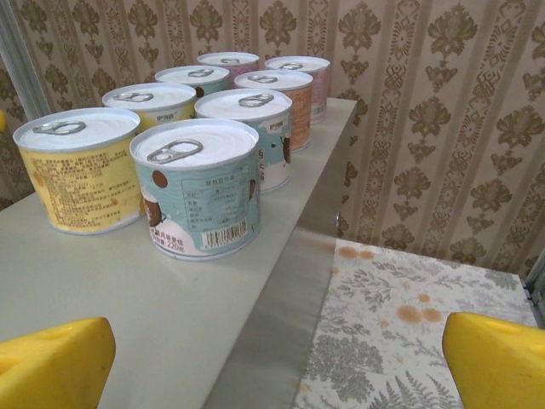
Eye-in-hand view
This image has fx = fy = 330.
Q: What's the distance from my viewpoint to point (2, 165)? Tell me briefly.
A: About 809 mm from the camera.
Q: farther from camera: point (65, 314) than point (284, 76)? (yes/no)
A: No
Q: How far away does the barcode near (226, 234) sit from the point where this was shot? Answer in a sentence.
A: Its depth is about 195 mm.
Q: Find the distance between point (390, 354) and the camera. Tell me briefly.
A: Somewhere near 525 mm.
